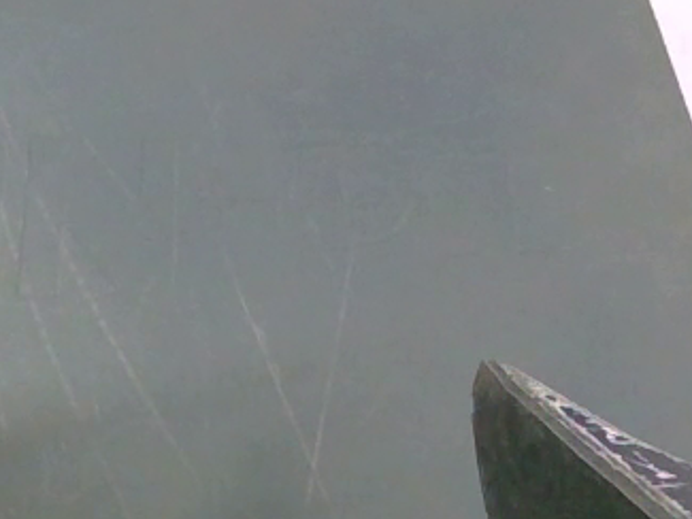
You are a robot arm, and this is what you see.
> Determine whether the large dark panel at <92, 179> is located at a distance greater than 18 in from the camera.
No
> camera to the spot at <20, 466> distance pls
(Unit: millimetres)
Estimated at 213 mm.
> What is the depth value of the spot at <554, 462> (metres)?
Roughly 0.112 m from the viewpoint.
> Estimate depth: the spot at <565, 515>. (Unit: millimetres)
Its depth is about 109 mm.
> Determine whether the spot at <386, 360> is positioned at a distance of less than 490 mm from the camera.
Yes
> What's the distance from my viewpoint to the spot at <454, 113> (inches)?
Close to 12.6 in.
